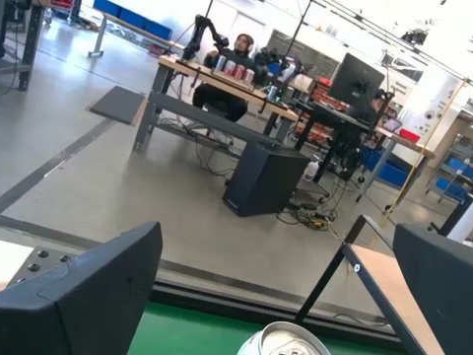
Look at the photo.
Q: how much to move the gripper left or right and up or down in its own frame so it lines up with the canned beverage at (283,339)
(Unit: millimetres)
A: 27 mm to the right and 237 mm down
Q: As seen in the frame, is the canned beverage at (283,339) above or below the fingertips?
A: below
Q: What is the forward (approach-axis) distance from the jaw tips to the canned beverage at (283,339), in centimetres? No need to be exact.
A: 18 cm
